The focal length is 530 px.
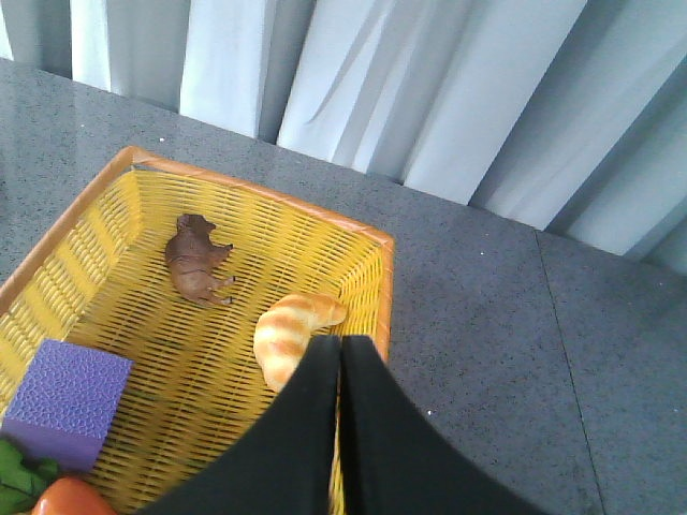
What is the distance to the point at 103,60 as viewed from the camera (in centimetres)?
65.0

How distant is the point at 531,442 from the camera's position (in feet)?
1.697

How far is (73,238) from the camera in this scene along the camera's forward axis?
1.431 ft

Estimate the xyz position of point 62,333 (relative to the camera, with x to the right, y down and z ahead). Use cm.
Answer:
(-22.3, 7.1, 42.9)

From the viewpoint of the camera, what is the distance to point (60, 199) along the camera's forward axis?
0.547m

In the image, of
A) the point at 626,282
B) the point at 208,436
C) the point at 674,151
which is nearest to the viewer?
the point at 208,436

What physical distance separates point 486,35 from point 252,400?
0.446 m

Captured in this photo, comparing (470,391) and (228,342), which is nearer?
(228,342)

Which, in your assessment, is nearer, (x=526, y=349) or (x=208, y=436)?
(x=208, y=436)

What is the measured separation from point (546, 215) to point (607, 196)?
8.3 cm

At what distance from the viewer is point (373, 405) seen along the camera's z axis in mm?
83

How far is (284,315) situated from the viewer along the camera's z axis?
469mm

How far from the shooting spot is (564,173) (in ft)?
2.245

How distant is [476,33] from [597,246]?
14.89 inches

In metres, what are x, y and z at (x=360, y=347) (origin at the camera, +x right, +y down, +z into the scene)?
(0.004, 0.020, 0.105)

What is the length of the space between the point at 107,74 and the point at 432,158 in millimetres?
425

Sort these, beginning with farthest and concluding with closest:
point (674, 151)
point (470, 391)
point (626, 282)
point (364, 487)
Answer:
point (626, 282) > point (674, 151) > point (470, 391) > point (364, 487)

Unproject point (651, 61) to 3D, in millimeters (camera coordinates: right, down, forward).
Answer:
(332, -195, 568)

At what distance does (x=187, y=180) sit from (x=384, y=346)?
9.94 inches

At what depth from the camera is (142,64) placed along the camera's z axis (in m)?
0.679

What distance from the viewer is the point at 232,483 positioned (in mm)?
61

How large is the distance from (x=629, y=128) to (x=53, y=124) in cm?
69.3

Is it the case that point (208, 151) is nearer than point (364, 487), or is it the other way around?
point (364, 487)
